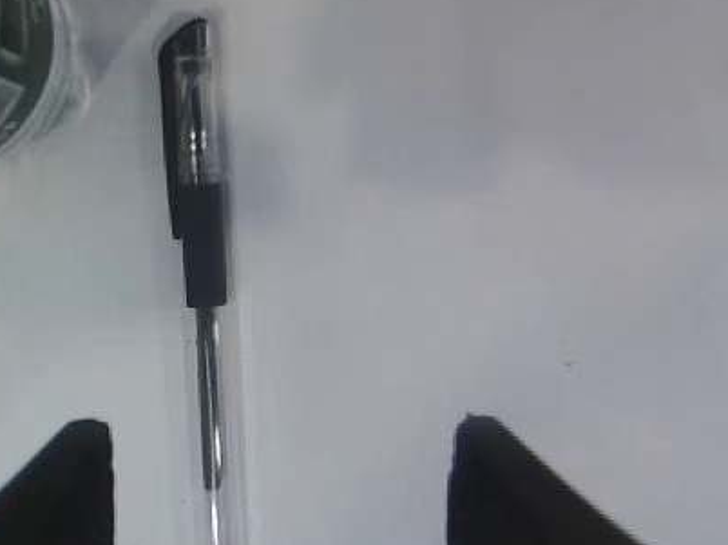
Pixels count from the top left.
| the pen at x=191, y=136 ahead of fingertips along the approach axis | 4.3 inches. |
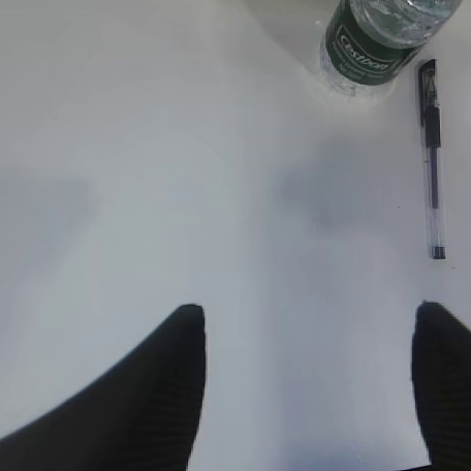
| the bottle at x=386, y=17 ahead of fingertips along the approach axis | 7.9 inches. |
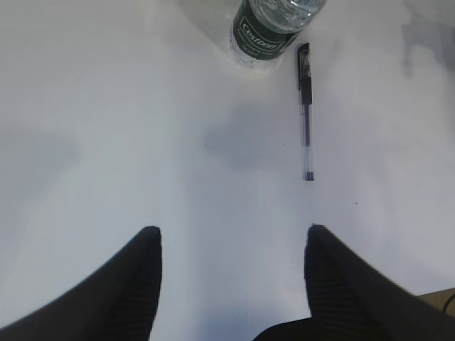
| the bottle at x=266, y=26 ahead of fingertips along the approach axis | 8.4 inches. |
